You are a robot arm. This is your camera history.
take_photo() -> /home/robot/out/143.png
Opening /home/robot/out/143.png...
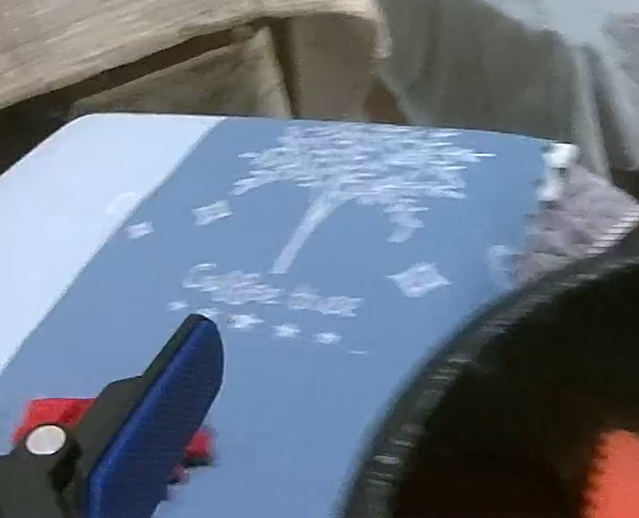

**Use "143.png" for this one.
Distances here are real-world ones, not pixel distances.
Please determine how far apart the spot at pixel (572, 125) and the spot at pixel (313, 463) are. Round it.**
~68 cm

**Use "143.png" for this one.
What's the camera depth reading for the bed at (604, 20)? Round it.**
~73 cm

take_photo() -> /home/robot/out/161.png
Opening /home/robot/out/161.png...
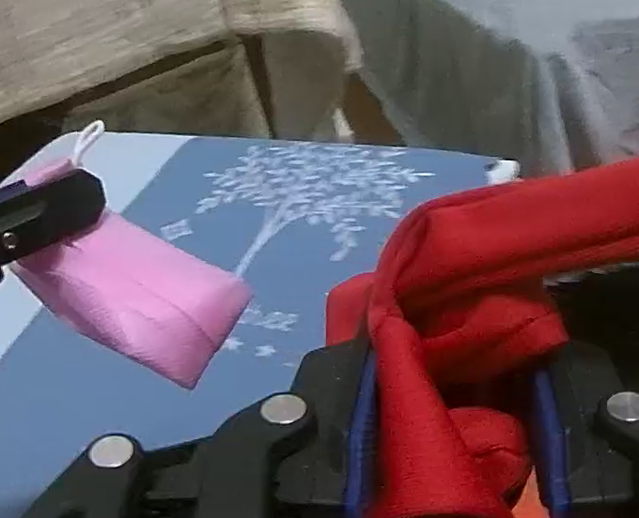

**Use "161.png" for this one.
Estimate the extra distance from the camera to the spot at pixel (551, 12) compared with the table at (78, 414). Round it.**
~44 cm

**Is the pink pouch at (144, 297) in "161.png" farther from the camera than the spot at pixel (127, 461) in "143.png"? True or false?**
true

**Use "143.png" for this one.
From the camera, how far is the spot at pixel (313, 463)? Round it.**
~27 cm

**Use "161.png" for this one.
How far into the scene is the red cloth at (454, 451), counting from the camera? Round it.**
~8 cm

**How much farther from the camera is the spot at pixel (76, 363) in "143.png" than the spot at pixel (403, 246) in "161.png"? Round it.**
26 cm

